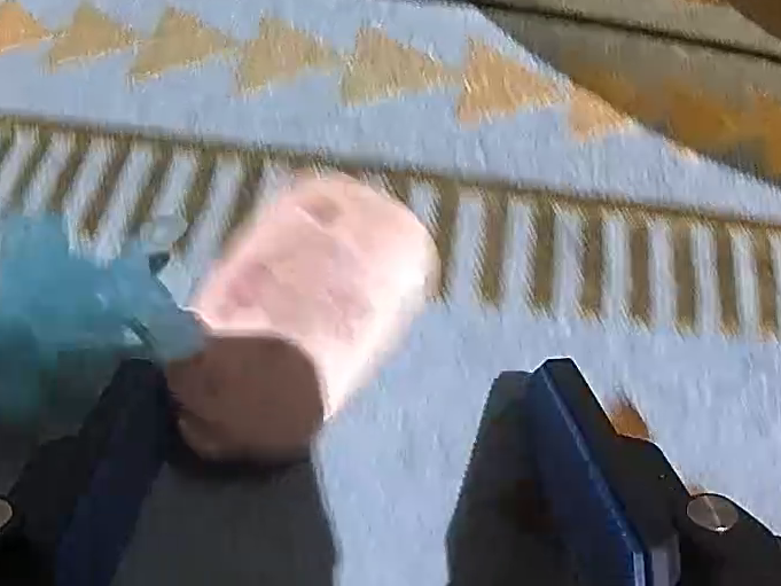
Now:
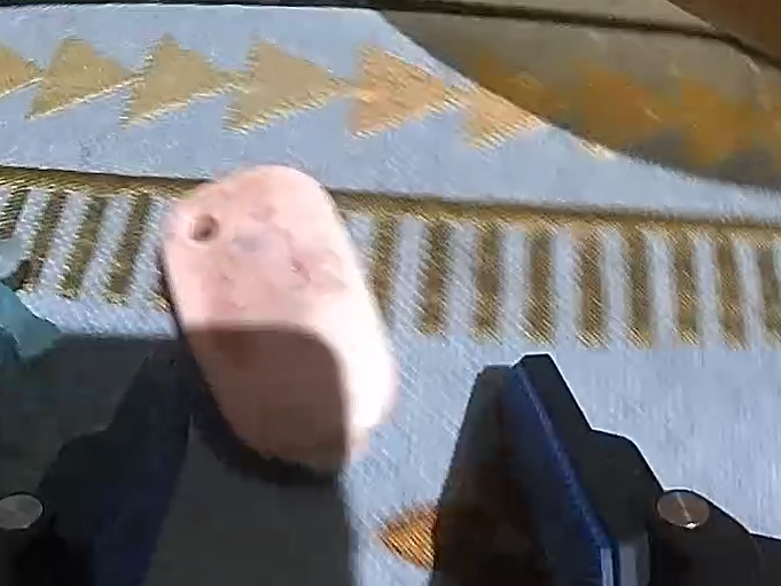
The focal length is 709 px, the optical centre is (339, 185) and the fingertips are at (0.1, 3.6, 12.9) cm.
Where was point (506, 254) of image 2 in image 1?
[609, 242]
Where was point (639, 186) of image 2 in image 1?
[722, 189]
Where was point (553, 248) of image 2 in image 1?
[651, 241]
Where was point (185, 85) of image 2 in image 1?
[292, 61]
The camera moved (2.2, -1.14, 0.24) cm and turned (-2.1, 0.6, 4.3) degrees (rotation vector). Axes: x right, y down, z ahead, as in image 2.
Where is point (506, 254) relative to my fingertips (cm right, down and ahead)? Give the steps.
In image 1: (609, 242)
Lens distortion: too large to triangulate
Depth: about 14.1 cm
Right of the camera = (x - centre x) * depth / focal length = (506 - 339) * 14.1 / 709 = 3.3 cm
Down from the camera = (y - centre y) * depth / focal length = (254 - 185) * 14.1 / 709 = 1.4 cm
From the fingertips = (right, down, depth) - fingertips = (3.3, 1.4, 14.1) - (0.1, 3.6, 12.9) = (3.2, -2.2, 1.2) cm
Between the fingers? no
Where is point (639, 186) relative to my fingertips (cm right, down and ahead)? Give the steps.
In image 1: (722, 189)
Lens distortion: too large to triangulate
Depth: about 14.9 cm
Right of the camera: about 6.7 cm
Down from the camera: about 0.0 cm
From the fingertips = (right, down, depth) - fingertips = (6.7, 0.0, 14.9) - (0.1, 3.6, 12.9) = (6.6, -3.6, 2.0) cm
Between the fingers? no
